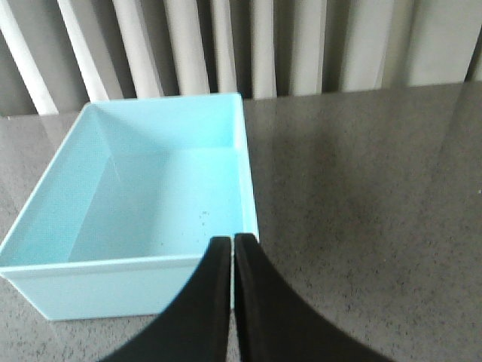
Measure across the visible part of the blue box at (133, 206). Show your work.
Actual size ≈ 23.4 cm
Edge pixels: (18, 215), (253, 198)
Apparent size = √((253 - 18)² + (215 - 198)²) = 236 px
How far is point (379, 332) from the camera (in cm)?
36.3
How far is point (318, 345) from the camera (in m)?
0.062
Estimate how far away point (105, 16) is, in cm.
67.3
